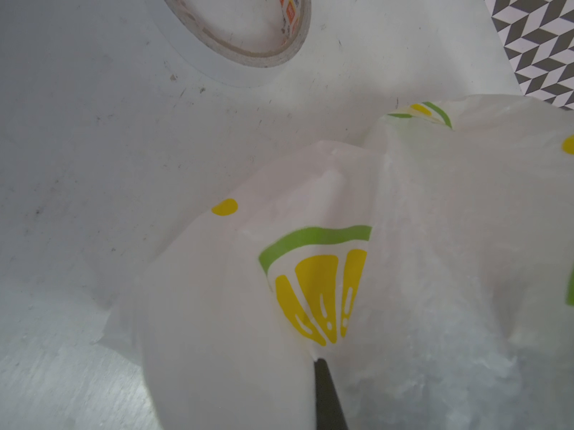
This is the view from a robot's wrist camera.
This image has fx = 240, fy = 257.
<question>Relative to the camera, is the point at x=75, y=325 nearer than the point at x=441, y=75? Yes or no?</question>
<answer>Yes.</answer>
<question>I need the actual distance from the point at x=205, y=199 to the point at x=325, y=16, not the on-screen one. Roughly is fine. Reply in plain English.</question>
<answer>About 17 cm apart.</answer>
<question>Which of the two, the point at x=28, y=172 or the point at x=325, y=16, is further from the camera? Reply in plain English.</question>
<answer>The point at x=325, y=16 is deeper.</answer>
<question>The point at x=205, y=199 or the point at x=330, y=19: which one is farther away from the camera? Reply in plain English.</question>
<answer>The point at x=330, y=19, I'd say.</answer>
<question>How far are the point at x=28, y=172 and the point at x=330, y=19 from each other? Roughly is fine. Reply in plain English.</question>
<answer>Best guess: 21 cm.</answer>
